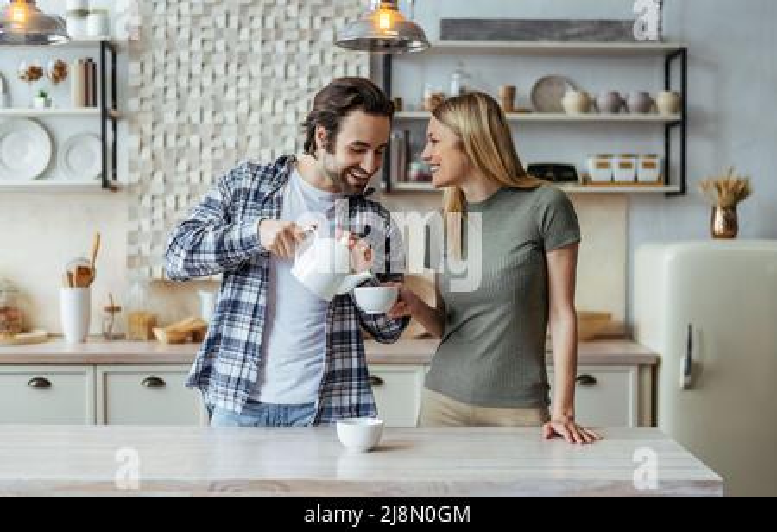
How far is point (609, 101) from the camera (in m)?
4.27
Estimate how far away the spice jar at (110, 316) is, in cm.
428.1
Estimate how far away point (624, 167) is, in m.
4.29
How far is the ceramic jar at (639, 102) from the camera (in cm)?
426.6
